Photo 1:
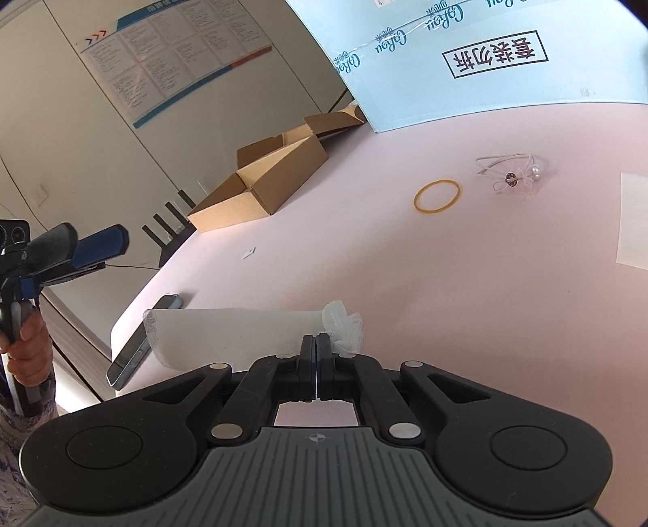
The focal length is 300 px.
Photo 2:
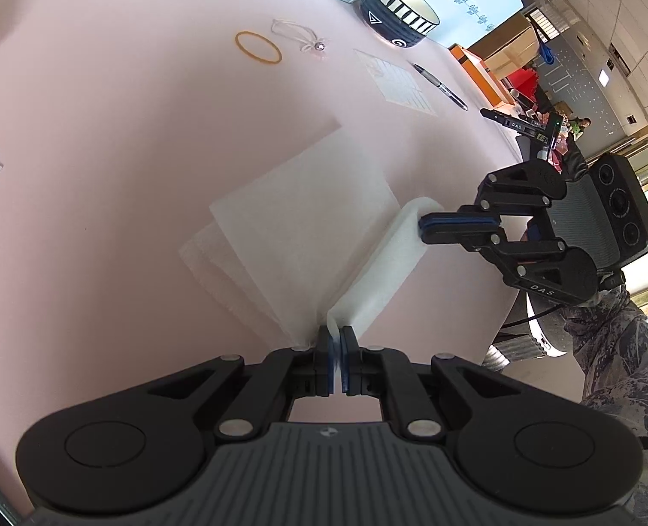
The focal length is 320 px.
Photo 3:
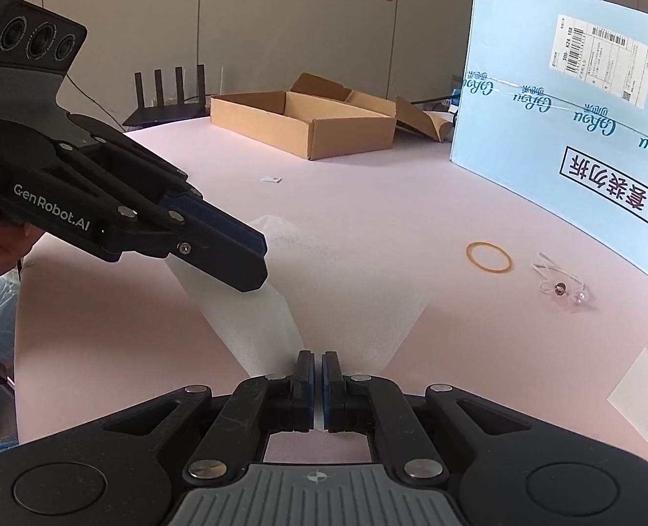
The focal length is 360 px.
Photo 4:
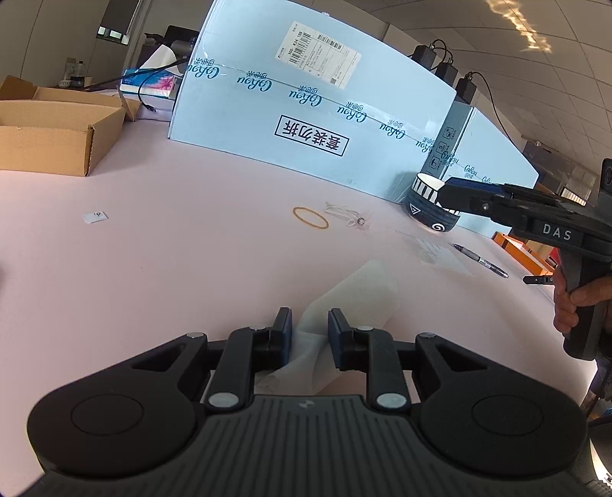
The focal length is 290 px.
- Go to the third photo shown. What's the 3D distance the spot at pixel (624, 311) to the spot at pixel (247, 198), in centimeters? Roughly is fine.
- About 35 cm
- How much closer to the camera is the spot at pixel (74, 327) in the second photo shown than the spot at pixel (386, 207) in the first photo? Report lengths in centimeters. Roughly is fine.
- 16 cm
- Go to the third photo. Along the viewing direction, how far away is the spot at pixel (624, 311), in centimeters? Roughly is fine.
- About 23 cm
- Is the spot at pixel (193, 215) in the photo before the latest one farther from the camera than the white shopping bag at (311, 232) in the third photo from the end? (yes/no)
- No
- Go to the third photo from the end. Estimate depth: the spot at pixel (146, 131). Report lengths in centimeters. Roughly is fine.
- About 15 cm
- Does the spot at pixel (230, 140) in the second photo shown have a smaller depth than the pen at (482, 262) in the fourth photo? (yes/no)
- Yes
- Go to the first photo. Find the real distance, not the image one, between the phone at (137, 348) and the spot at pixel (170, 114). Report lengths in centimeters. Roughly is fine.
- About 159 cm
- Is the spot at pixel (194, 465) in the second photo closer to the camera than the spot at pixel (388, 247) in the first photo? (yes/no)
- Yes
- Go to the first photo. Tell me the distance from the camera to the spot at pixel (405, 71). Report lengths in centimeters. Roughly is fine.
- About 33 cm
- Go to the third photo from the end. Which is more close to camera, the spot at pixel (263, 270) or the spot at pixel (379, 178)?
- The spot at pixel (263, 270)
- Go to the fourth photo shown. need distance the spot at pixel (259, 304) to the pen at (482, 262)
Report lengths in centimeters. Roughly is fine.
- About 46 cm
